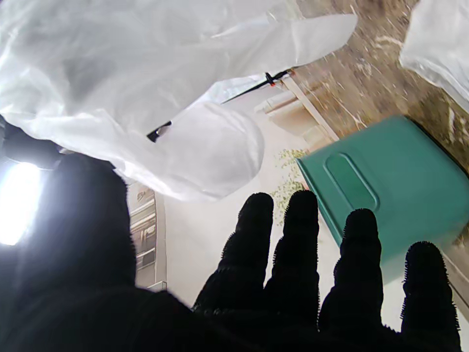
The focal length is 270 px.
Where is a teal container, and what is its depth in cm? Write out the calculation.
Position in the image: (385, 171)
Edges: (329, 227), (453, 162)
Apparent size = √((453 - 329)² + (227 - 162)²) = 140 px
Physical size ≈ 14.5 cm
Depth = focal length · physical size / apparent size = 270 · 14.5 / 140 = 28.0 cm
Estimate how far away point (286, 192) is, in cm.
80.7
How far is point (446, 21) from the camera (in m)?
0.20
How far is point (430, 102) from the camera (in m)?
0.27
